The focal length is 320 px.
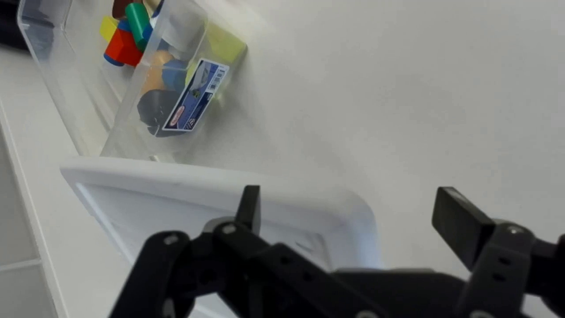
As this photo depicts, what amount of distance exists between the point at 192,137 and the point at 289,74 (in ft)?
0.50

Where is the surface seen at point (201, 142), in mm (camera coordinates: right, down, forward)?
(-102, -22, 400)

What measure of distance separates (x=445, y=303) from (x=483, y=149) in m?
0.17

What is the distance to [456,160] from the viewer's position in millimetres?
232

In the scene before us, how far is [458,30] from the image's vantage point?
0.23 metres

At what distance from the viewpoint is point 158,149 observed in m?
0.38

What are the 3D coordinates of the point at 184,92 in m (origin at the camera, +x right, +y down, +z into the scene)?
(-0.103, -0.070, 0.334)

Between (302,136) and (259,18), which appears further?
(259,18)

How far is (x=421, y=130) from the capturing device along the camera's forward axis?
0.25 meters

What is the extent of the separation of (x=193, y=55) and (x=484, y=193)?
0.888 feet

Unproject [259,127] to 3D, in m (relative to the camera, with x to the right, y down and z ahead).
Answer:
(-0.027, -0.035, 0.344)

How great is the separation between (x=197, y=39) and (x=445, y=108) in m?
0.22

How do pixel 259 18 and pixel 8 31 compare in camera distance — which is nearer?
pixel 259 18

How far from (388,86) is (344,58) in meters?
0.05

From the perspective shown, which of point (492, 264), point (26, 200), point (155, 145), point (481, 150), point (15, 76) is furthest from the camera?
point (15, 76)

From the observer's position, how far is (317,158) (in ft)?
0.99

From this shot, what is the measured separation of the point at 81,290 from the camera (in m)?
0.39

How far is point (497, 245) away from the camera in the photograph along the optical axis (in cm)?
9.8

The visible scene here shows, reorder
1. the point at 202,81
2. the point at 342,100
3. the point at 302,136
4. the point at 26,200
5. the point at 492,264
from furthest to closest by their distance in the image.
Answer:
the point at 26,200, the point at 202,81, the point at 302,136, the point at 342,100, the point at 492,264

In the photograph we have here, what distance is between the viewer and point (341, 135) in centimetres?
28.6

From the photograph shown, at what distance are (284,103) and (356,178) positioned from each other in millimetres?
107

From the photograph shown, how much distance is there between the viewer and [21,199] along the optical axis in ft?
1.47

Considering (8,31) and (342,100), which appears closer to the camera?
(342,100)
